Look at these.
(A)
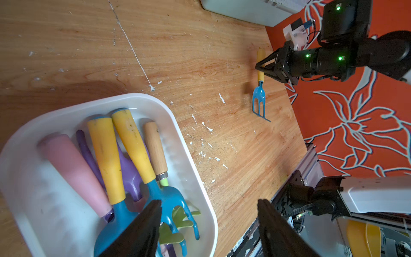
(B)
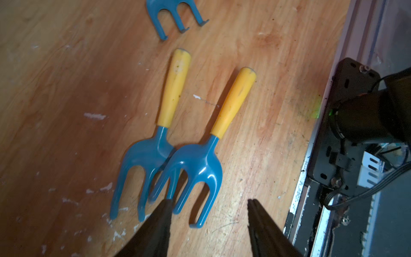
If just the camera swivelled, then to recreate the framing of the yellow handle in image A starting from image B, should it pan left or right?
right
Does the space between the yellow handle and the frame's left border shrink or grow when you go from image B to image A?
shrink
